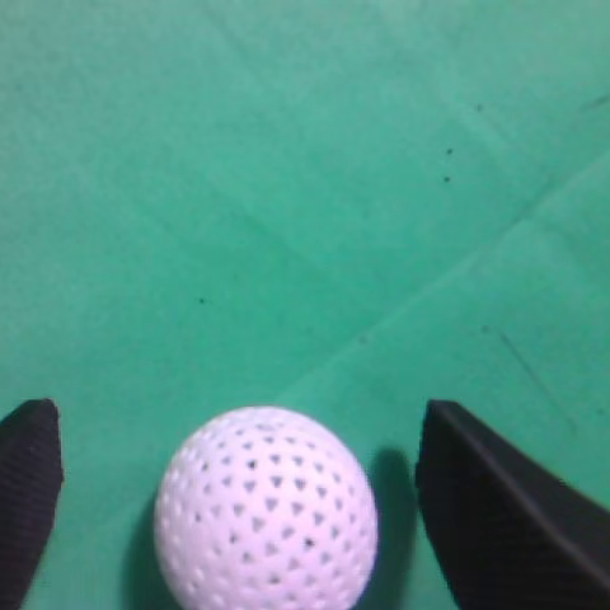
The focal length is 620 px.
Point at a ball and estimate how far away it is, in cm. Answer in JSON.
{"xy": [266, 517], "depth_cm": 9.7}
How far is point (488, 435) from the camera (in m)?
0.10
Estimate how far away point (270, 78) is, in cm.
13.9
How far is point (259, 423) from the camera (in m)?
0.11
